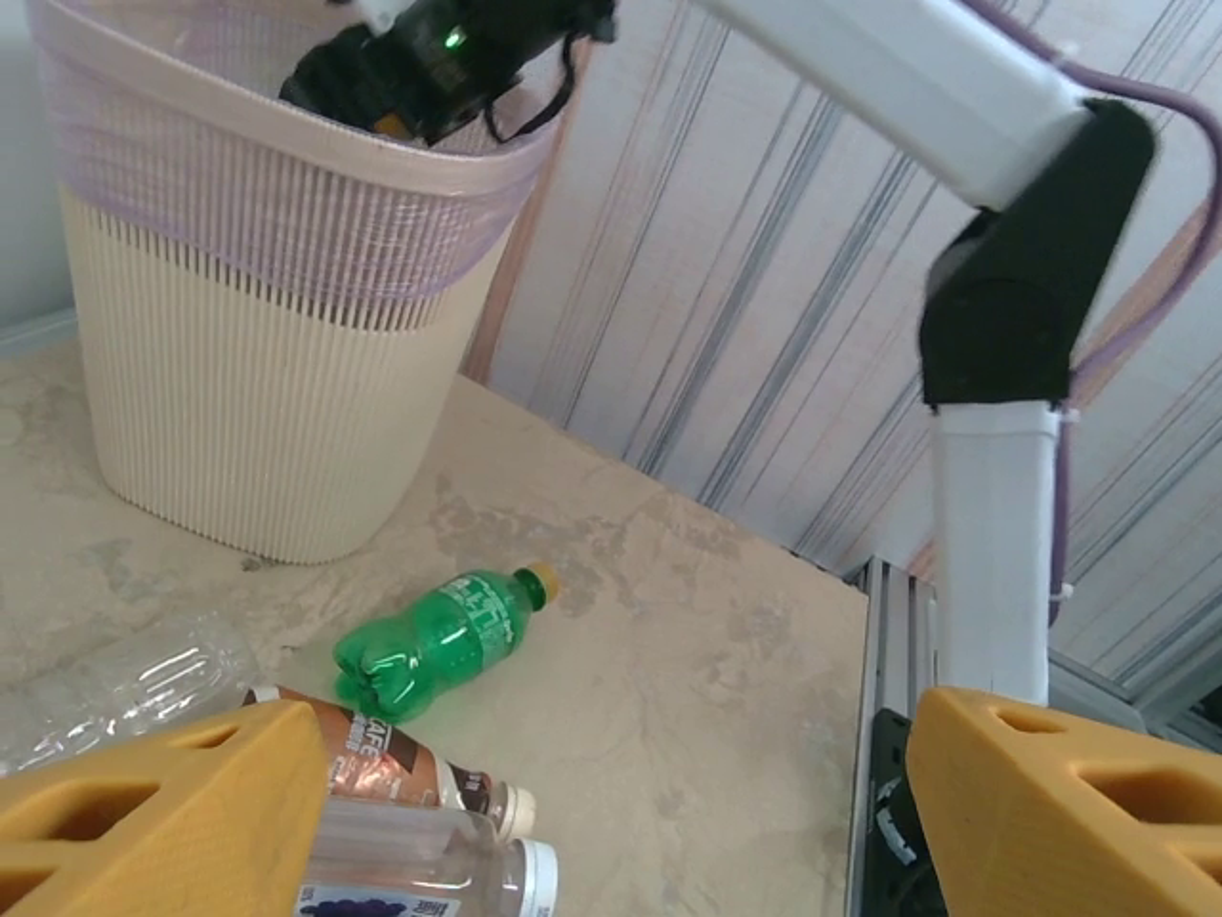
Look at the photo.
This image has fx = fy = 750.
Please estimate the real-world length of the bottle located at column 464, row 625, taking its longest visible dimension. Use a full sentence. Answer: A ruler laid along the bottle located at column 464, row 625 would read about 15.9cm.
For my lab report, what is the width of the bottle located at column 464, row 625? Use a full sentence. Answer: The real-world width of the bottle located at column 464, row 625 is close to 5.7cm.
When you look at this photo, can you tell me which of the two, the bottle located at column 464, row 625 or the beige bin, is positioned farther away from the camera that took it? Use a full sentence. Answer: Between the bottle located at column 464, row 625 and the beige bin, the more distant from the lens is the bottle.
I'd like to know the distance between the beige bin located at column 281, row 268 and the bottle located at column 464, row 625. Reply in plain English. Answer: Straight-line distance, the beige bin located at column 281, row 268 to the bottle located at column 464, row 625: 22.4cm.
